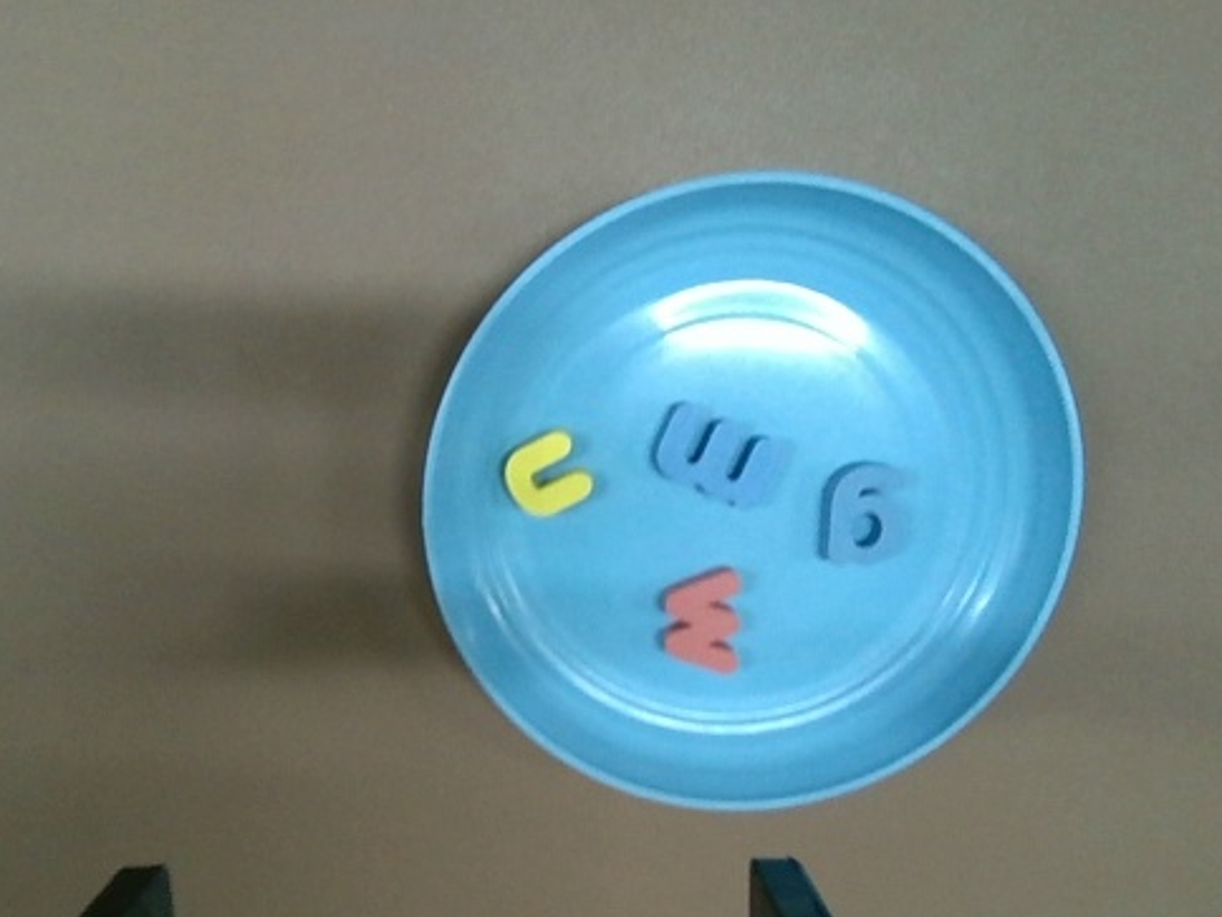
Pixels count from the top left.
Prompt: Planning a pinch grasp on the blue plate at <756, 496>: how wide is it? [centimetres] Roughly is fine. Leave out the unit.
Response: 19

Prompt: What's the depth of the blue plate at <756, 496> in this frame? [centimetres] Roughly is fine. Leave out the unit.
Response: 31

